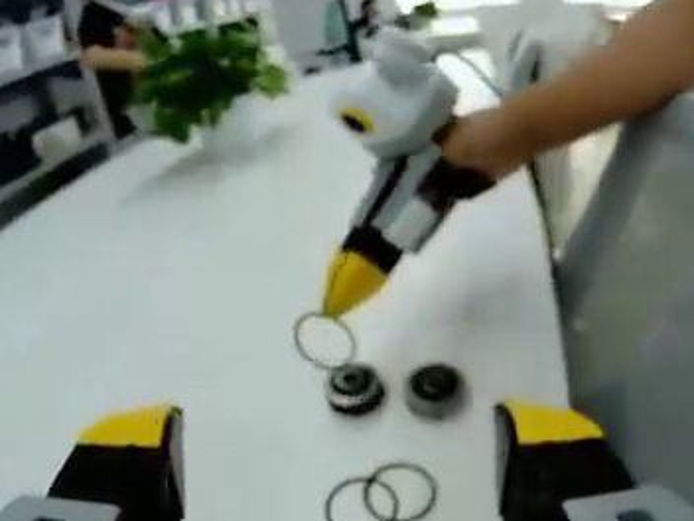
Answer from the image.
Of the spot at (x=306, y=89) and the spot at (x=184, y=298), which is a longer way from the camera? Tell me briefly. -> The spot at (x=306, y=89), I'd say.
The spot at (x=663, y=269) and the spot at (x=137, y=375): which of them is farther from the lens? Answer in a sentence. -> The spot at (x=137, y=375) is farther.
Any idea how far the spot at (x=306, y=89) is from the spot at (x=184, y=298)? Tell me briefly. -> Straight line: 121.3 cm.
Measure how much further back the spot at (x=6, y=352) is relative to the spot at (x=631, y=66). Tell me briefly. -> 16.5 cm more distance.
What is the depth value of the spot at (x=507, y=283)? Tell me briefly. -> Maybe 37.8 cm.
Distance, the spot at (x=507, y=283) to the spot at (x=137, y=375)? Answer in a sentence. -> They're about 36.0 cm apart.
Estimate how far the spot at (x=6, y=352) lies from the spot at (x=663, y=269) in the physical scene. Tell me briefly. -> Approximately 69.3 cm.
